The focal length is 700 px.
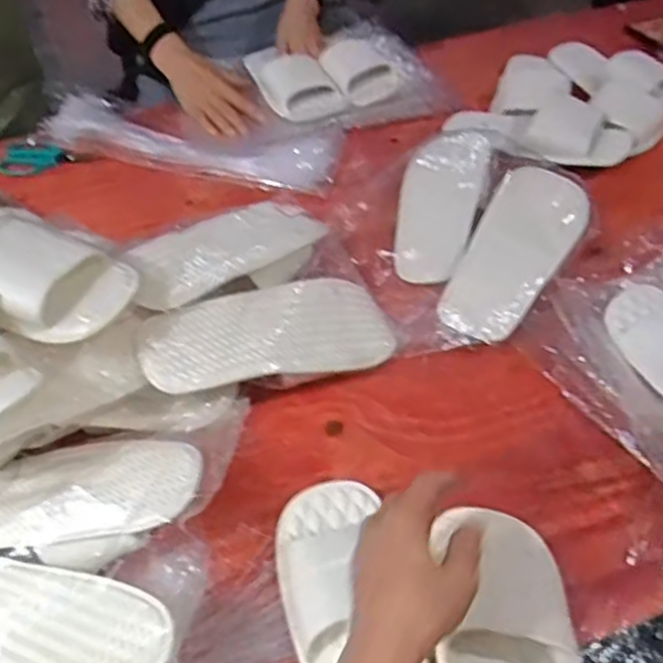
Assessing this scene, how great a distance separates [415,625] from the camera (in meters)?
0.371

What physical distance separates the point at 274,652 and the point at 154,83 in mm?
957

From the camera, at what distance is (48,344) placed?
59.1 centimetres

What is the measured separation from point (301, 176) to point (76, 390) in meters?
0.502

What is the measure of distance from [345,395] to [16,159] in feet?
2.142

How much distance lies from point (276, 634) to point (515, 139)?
2.236 feet

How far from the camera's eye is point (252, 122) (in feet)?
3.530

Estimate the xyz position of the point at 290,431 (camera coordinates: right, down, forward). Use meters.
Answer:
(-0.040, 0.097, 0.681)

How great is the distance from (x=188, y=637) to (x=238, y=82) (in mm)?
866

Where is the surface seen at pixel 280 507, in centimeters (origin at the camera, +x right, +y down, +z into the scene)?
(-4.6, 15.7, 62.5)

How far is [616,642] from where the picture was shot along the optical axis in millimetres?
559

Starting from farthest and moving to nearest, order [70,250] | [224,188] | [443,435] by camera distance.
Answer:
[224,188], [443,435], [70,250]

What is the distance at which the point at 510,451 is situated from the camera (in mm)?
673

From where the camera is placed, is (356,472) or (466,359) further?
(466,359)

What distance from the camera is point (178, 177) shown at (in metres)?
0.978

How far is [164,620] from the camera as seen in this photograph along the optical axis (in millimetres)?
467

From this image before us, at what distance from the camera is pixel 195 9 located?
127.3cm

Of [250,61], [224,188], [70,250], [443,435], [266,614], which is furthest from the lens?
[250,61]

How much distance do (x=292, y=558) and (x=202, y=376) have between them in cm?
17.9

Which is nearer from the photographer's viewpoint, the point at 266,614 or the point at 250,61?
the point at 266,614

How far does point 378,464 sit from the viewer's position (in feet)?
2.185

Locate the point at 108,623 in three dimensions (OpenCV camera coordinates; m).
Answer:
(-0.154, 0.202, 0.473)
